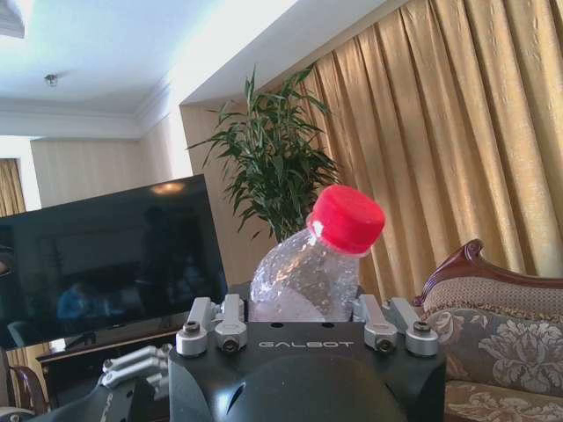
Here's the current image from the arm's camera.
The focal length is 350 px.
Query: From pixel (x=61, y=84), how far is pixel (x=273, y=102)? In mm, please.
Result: 1590 millimetres or so.
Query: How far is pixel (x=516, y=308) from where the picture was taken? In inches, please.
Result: It's roughly 52.1 inches from the lens.
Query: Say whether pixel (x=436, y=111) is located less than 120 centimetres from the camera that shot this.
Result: no
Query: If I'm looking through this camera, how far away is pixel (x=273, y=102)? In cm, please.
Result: 224.4 centimetres or so.
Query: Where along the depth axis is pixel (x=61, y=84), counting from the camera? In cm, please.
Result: The depth is 249.5 centimetres.
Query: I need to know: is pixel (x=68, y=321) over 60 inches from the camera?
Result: yes
